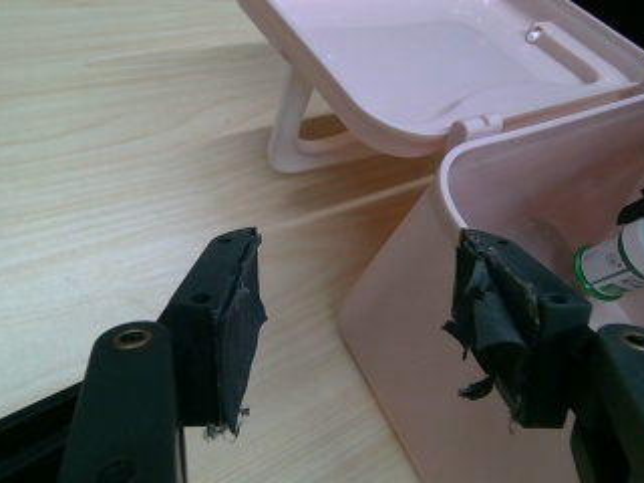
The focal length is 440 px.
<question>Tell me the distance from the viewpoint to the point at 186,397. In cm, please. Just the number.</question>
<answer>7.3</answer>
<question>For this image, is the camera closer to the point at 550,379 or not, when compared with the point at 184,190?</question>
<answer>yes</answer>
<question>Find the distance between the point at 415,258 and the camera. In cm, please. Just the number.</question>
<answer>16.5</answer>
<question>I'd like to know how much farther the point at 600,264 is than the point at 133,341 from where the camera is. In cm, please. Just the number.</question>
<answer>20.2</answer>
<question>The point at 145,258: more than 10 cm from the lens or not?</question>
<answer>yes</answer>
<question>How far is the point at 600,264 from the point at 415,258? In cm, please. Just the number.</question>
<answer>17.3</answer>
<question>how far is the point at 184,190 from the point at 186,397 in real life
In cm, please. Just the number.</question>
<answer>20.6</answer>
